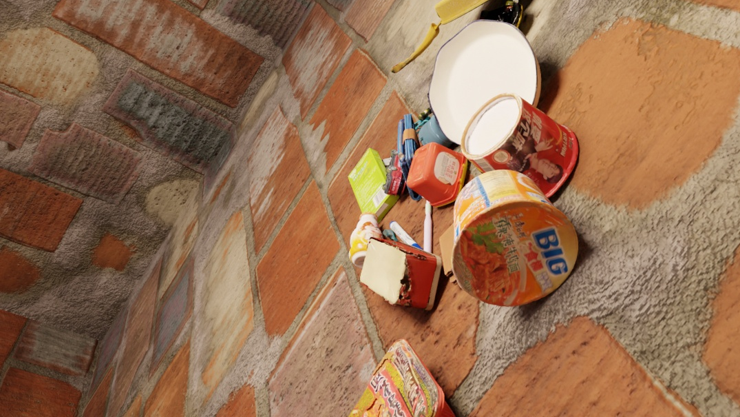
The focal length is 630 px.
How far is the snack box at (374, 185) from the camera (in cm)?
128.0
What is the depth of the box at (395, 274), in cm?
100.3
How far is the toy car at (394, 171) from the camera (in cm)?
122.0
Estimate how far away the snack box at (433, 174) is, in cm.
105.8
